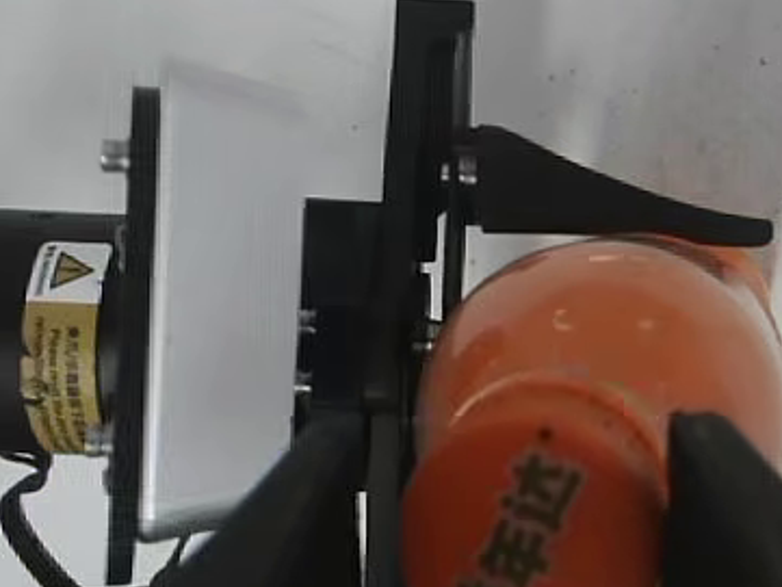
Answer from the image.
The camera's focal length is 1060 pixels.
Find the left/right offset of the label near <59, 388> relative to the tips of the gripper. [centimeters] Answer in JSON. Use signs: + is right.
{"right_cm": -9.2}
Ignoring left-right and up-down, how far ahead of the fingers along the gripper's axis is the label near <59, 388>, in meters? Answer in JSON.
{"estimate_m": 0.092}
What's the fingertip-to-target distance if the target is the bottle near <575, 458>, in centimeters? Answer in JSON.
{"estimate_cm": 1.2}
